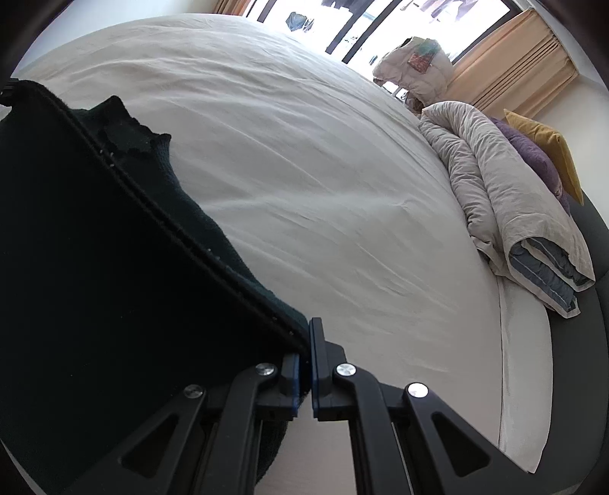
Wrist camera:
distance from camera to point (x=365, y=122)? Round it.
0.45m
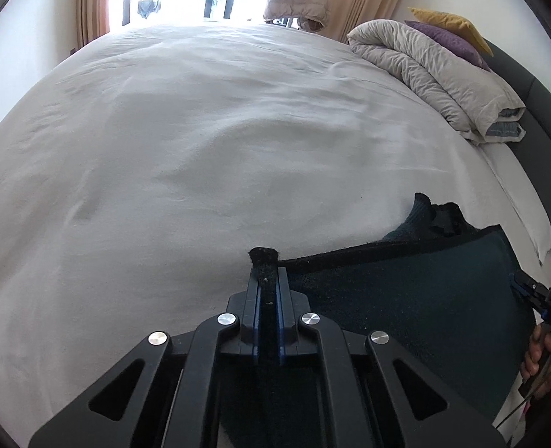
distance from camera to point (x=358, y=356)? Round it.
0.07m
